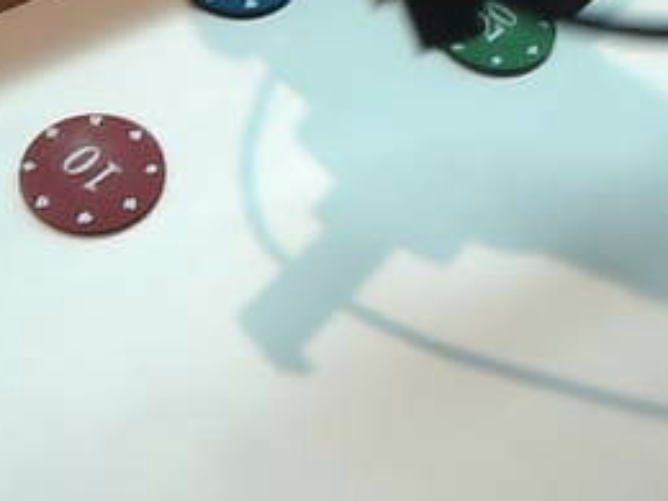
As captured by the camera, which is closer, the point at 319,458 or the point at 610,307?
the point at 319,458

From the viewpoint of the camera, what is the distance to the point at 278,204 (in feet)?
1.022

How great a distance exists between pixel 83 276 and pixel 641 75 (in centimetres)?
17.3

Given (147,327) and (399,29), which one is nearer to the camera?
(147,327)

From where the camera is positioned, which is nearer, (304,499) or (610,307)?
(304,499)

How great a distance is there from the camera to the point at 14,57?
1.084 ft

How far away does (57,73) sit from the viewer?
329 millimetres

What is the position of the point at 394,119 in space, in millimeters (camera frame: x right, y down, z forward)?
(17, -37, 329)

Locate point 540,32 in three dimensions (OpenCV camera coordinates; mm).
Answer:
(62, -66, 349)

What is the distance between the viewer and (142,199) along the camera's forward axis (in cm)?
30.7

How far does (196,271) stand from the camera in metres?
0.299

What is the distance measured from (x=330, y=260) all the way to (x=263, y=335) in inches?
1.09

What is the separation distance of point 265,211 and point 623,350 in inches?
3.88

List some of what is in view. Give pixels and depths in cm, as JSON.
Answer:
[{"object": "red chip", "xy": [93, 173], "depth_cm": 31.0}, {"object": "green chip", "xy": [504, 37], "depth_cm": 34.7}]

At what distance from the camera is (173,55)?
33.6 centimetres

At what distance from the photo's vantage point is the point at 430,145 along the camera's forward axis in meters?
0.326

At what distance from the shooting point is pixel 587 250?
311 millimetres
